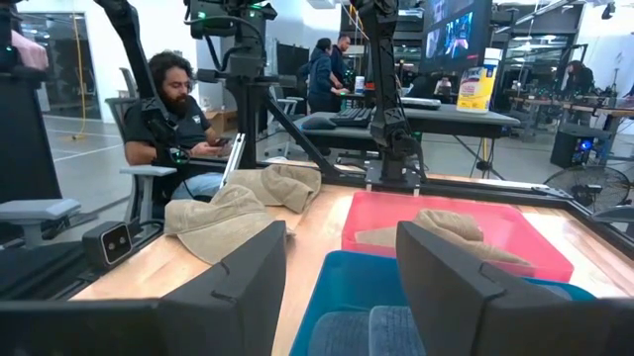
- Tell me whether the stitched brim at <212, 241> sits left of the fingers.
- Yes.
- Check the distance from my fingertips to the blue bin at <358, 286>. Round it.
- ~0.28 metres.
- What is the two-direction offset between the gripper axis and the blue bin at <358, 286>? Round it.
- Right 0.04 metres and down 0.19 metres.
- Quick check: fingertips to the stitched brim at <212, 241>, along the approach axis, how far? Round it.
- ~0.31 metres.
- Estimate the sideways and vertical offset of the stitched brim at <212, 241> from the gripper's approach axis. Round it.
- Left 0.16 metres and down 0.19 metres.
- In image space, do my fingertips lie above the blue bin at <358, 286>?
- Yes.
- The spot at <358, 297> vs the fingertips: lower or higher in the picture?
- Lower.
